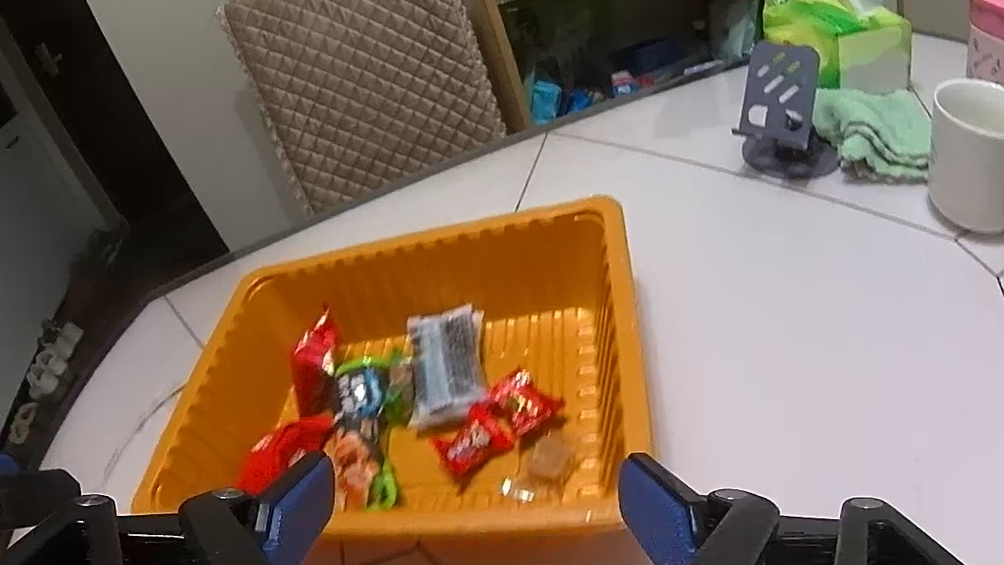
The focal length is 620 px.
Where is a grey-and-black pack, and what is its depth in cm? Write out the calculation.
Pixel: (448, 364)
Edges: (412, 369), (481, 367)
Size in the image = √((481 − 412)² + (369 − 367)²) = 69 px
Physical size ≈ 4.2 cm
Depth = focal length × physical size ÷ size in the image = 620 × 4.2 ÷ 69 = 37.7 cm
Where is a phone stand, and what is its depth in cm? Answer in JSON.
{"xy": [780, 105], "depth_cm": 41.5}
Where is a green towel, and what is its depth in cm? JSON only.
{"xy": [872, 130], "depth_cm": 39.2}
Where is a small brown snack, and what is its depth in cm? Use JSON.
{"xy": [549, 457], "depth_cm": 31.8}
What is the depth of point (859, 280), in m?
0.346
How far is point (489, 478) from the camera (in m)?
0.330
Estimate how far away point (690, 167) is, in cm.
48.9
